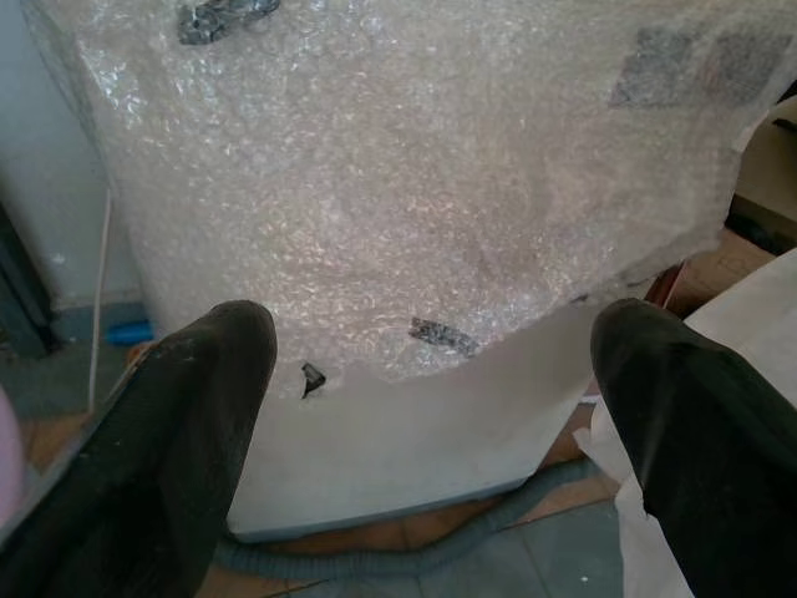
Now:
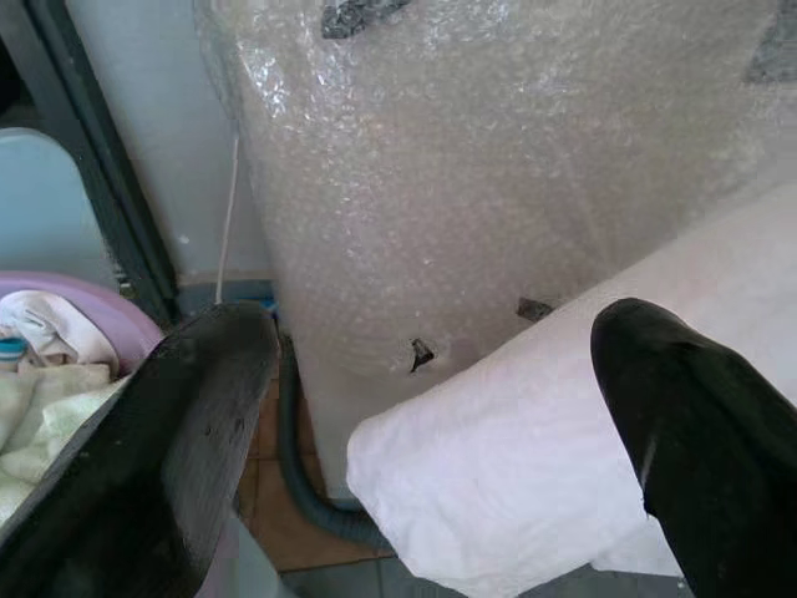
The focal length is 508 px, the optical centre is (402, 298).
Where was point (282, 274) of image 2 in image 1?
[154, 301]
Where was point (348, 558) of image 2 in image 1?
[255, 594]
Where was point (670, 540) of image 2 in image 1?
on the gripper
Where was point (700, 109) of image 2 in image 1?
[574, 129]
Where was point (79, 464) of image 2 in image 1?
on the gripper
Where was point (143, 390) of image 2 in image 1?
on the gripper
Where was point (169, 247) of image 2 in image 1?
[40, 267]
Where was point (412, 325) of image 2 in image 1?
[302, 351]
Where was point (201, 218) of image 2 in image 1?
[77, 235]
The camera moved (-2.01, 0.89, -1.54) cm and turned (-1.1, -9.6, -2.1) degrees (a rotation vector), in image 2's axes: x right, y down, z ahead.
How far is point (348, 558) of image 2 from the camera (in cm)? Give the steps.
In image 1: (255, 594)
Lens distortion: small
Corrected for the turn = (255, 594) rotated by (1.1, 9.6, 2.1) degrees = (335, 567)
Parallax in x = 335 - 348 = -13 px
Pixels from centre = 335 - 402 = -67 px
Depth = (focal length × move right - pixels from centre × move ahead) / parallax = (508 × (-2.01) - (-67) × (-1.54)) / (-13) = (-1021.08 - 103.18) / (-13) = -1124.26 / (-13) = 86.5 cm
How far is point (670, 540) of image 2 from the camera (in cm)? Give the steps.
In image 1: it moves with the camera, so can't triangulate
Depth by eye ≈ 7.5 cm
